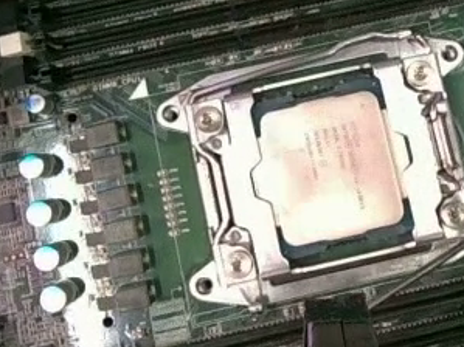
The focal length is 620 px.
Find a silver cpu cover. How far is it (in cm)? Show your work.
Position in the image: (351, 163)
Endpoints: (204, 200), (457, 138)
Apparent size = sqrt((457 - 204)^2 + (200 - 138)^2) = 260 px
True size ≈ 8.3 cm
Depth = focal length * true size / apparent size = 620 * 8.3 / 260 = 19.8 cm
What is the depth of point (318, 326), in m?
0.143
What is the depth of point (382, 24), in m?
0.206
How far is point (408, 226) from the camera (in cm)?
19.2
